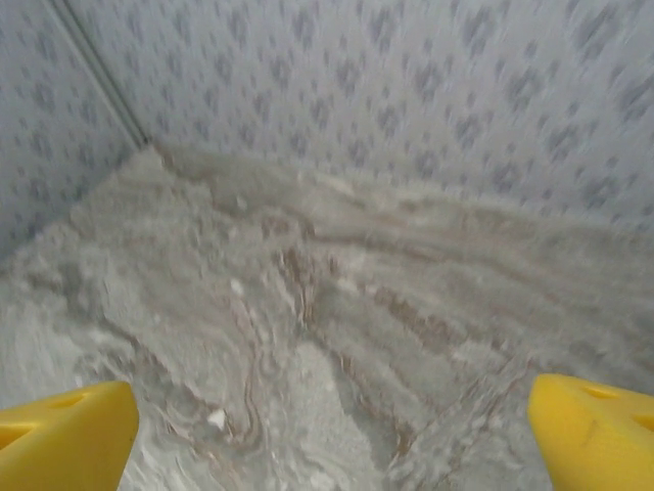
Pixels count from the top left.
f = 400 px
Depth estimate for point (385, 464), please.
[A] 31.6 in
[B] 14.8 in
[B]
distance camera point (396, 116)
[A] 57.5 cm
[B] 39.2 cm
[A]
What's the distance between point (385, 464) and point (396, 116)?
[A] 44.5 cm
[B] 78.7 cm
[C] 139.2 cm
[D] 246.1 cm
[A]
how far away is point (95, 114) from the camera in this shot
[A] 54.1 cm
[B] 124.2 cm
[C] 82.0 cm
[C]
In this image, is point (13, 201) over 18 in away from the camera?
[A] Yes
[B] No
[A]
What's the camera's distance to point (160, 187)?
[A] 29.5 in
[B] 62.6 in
[A]
